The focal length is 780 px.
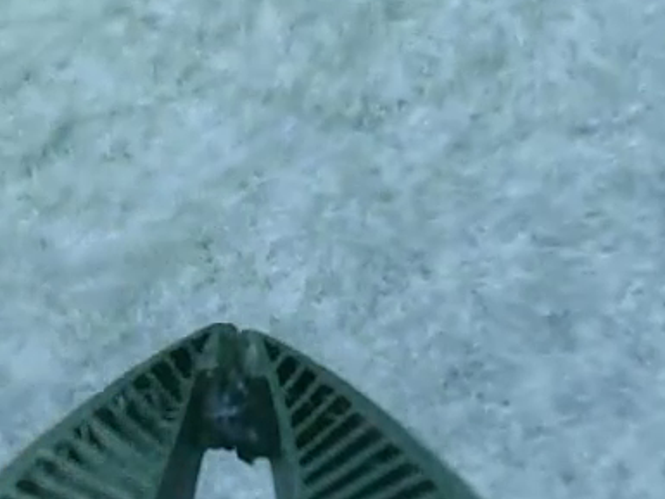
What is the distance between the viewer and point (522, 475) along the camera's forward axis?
0.461 feet

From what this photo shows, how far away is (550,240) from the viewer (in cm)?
14.9

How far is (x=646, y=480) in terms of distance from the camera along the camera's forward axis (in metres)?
0.138

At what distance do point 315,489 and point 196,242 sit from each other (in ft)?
0.251

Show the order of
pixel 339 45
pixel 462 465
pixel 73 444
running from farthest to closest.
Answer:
pixel 339 45
pixel 462 465
pixel 73 444

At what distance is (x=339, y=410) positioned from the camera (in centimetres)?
10.8

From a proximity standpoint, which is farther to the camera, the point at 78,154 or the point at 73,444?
the point at 78,154

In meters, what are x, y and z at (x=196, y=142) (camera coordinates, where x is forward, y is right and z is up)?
(0.164, -0.029, 0.023)

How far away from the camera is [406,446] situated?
9.8 cm

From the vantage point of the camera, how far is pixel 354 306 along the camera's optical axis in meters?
0.151

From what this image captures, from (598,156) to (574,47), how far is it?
23 mm

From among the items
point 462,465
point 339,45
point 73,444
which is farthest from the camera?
point 339,45

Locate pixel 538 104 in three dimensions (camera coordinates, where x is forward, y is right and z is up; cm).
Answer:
(15.4, 4.0, 2.9)

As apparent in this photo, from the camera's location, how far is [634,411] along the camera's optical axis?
0.460 feet

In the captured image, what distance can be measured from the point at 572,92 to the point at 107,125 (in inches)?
3.83

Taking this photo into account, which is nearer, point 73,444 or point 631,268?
point 73,444

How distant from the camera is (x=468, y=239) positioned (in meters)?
0.151

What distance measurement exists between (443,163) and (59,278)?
82 mm

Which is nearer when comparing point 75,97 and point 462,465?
point 462,465

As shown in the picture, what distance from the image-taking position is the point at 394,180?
155mm

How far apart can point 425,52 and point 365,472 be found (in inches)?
3.72

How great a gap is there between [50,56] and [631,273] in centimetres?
13.2

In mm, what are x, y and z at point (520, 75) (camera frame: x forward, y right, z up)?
(156, 38, 35)
